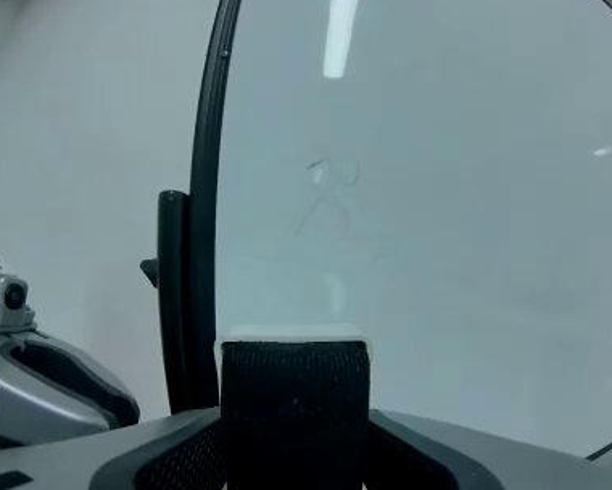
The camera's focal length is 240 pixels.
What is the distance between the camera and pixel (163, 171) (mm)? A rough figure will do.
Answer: approximately 172 mm
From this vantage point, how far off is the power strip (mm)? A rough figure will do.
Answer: not in the image
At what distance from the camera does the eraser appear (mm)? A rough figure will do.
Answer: approximately 74 mm
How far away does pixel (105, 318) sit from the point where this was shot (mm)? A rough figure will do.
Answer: approximately 167 mm
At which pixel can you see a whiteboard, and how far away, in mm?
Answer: (482, 200), 162 mm
